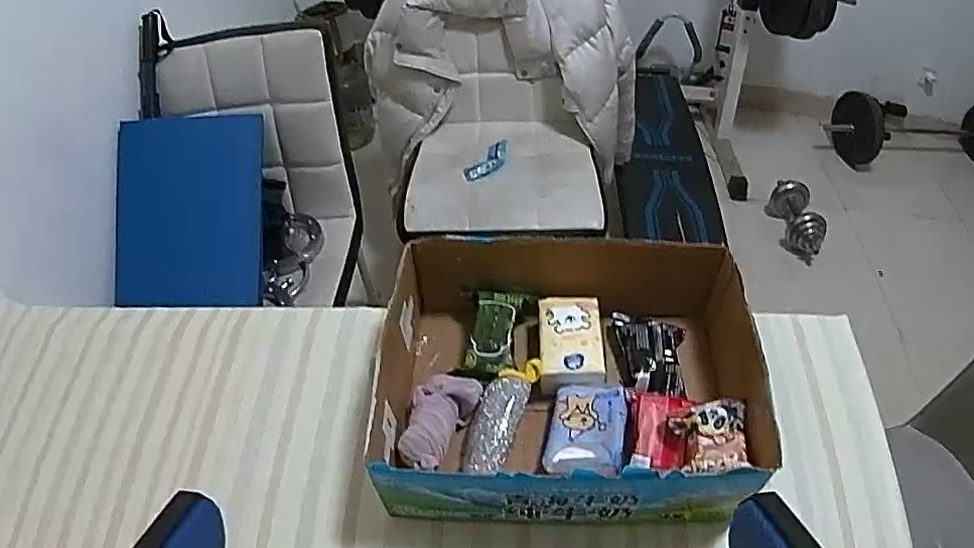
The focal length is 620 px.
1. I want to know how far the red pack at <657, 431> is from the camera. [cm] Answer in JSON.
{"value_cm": 50.3}
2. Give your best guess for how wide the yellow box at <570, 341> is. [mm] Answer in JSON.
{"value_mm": 62}
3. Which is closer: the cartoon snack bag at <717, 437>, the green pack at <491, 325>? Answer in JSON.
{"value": "cartoon snack bag"}
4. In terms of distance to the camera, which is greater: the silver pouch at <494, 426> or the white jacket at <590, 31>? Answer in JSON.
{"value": "white jacket"}
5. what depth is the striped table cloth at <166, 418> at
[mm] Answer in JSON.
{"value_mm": 588}
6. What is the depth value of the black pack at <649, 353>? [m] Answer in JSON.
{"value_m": 0.568}
